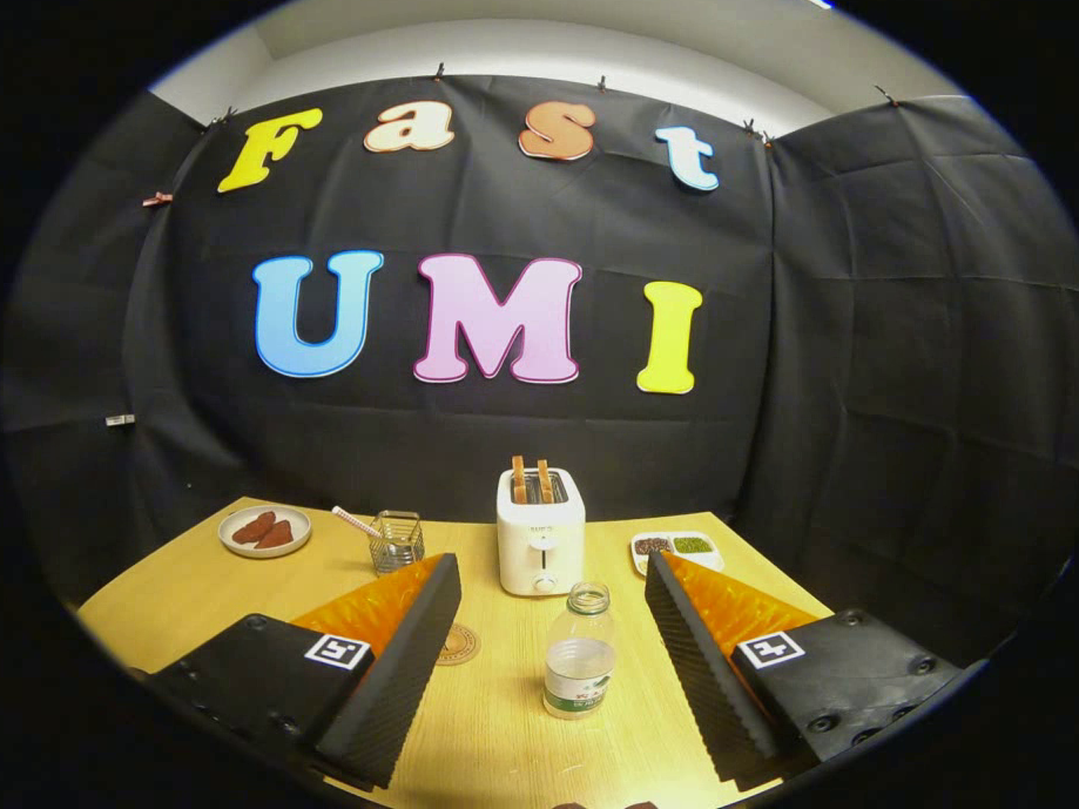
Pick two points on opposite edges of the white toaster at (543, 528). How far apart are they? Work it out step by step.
True span ≈ 11.5 cm
Edges: (497, 527), (585, 530)
Span in pixels = √((585 - 497)² + (530 - 527)²) = 88 px
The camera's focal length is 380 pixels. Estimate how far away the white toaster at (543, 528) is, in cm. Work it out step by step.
Distance from the camera = focal length · true span / span in pixels = 380 · 11.5 / 88 = 49.7 cm
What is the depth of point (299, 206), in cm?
63.9
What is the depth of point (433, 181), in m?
0.703
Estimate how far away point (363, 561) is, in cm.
53.3
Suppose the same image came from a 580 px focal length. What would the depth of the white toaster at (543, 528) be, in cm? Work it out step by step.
Distance from the camera = focal length · true span / span in pixels = 580 · 11.5 / 88 = 75.8 cm
